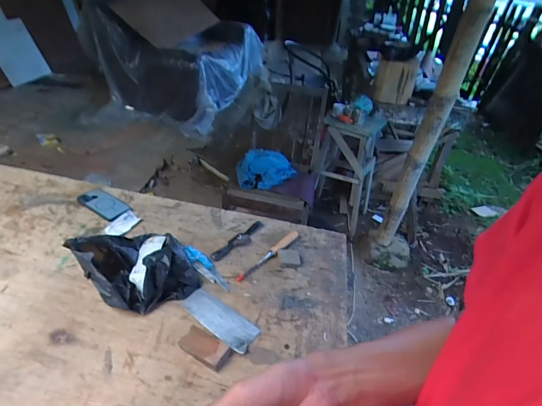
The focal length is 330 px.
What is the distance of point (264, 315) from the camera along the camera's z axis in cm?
77.7

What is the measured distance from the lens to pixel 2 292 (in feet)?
2.490

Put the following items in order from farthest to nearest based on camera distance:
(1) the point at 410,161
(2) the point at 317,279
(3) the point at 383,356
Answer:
1. (1) the point at 410,161
2. (2) the point at 317,279
3. (3) the point at 383,356

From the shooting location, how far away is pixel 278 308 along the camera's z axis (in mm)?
794

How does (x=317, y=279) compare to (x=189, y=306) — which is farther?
(x=317, y=279)

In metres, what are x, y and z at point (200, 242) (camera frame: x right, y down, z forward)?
(-0.201, 0.112, 0.945)

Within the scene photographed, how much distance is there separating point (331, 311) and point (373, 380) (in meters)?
0.503

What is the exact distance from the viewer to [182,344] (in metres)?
0.681

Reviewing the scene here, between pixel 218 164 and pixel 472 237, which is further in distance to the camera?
pixel 218 164

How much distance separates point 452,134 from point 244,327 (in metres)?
2.249

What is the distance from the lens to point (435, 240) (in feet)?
7.855

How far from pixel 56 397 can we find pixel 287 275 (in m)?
0.536

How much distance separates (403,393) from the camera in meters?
0.323

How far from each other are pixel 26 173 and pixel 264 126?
1.327 metres

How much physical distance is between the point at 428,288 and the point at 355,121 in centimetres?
112.7

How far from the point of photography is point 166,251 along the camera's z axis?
30.38 inches

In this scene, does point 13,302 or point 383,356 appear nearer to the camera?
point 383,356

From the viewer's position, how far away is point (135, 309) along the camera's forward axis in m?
0.731

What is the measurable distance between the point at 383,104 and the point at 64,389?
7.351 ft

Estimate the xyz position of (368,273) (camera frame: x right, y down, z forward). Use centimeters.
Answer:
(59.5, 42.9, 202.7)

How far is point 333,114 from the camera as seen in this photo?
82.24 inches

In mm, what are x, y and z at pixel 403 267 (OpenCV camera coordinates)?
(834, 406, 2095)

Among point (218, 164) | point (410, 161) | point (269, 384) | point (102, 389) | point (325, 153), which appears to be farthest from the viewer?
point (218, 164)
